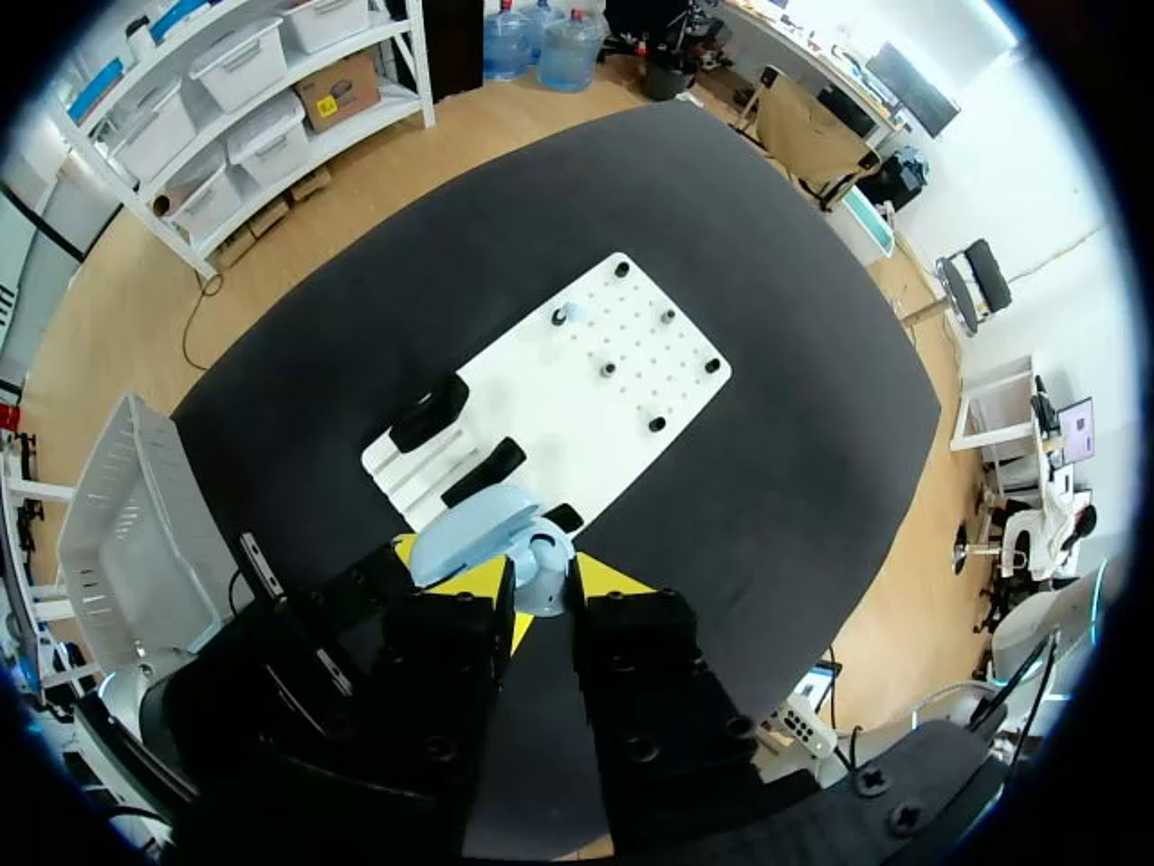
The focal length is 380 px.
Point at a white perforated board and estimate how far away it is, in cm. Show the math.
Position in the image: (543, 392)
Endpoints: (489, 348), (614, 497)
Apparent span = √((614 − 489)² + (497 − 348)²) = 194 px
Actual span ≈ 15.6 cm
Distance from the camera = focal length × actual span / apparent span = 380 × 15.6 / 194 = 30.6 cm
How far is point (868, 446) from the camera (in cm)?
34.8
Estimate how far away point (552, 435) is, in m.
0.298
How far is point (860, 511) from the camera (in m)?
0.332
